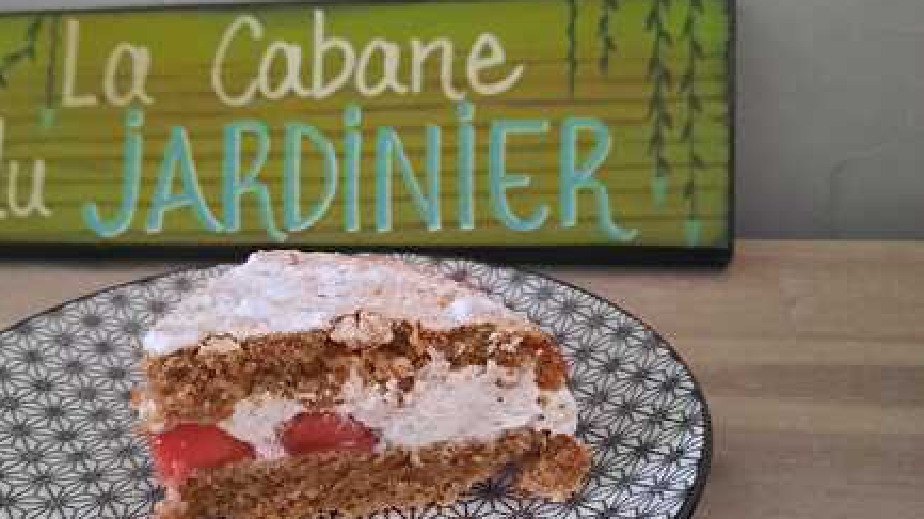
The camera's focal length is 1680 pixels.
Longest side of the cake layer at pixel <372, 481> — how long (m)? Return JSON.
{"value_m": 0.107}
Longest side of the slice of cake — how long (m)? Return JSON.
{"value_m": 0.106}
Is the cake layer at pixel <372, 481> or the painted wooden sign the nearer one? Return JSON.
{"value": "cake layer"}
